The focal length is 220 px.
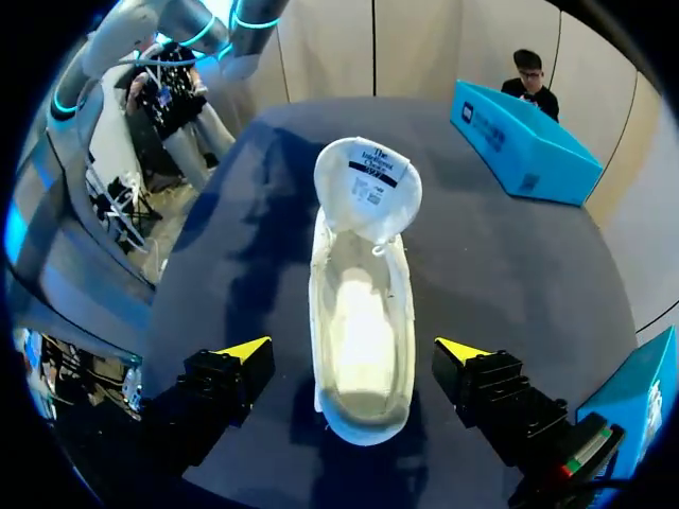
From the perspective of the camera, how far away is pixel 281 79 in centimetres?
128.5

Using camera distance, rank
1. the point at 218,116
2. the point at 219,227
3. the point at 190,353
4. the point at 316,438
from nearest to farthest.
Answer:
the point at 316,438 < the point at 190,353 < the point at 219,227 < the point at 218,116

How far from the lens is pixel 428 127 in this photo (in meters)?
0.503

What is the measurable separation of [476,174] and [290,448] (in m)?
0.538

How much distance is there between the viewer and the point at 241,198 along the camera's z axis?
36.5 centimetres

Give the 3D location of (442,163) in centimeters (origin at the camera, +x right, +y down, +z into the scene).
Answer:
(18.3, -20.0, 40.2)

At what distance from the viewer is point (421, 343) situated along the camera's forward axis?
22.5 centimetres

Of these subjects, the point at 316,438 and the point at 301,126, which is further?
the point at 301,126

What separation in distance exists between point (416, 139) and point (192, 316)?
0.566 metres

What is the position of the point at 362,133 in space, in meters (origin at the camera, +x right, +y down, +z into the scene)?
(0.020, -0.313, 0.482)

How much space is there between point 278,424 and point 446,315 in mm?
225

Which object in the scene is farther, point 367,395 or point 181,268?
point 181,268

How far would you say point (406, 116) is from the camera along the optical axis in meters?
0.550

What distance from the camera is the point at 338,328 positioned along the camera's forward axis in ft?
0.741

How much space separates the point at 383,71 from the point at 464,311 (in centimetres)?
157.5

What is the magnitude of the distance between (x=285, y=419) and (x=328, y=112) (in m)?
0.740

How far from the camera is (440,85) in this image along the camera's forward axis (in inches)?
45.89

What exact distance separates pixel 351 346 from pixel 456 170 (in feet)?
1.259

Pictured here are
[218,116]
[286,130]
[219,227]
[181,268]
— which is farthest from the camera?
[218,116]

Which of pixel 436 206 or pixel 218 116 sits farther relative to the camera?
pixel 218 116

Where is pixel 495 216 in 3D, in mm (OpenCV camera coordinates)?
(243, -76, 321)

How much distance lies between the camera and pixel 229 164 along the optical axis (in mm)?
442

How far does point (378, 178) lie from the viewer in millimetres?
143
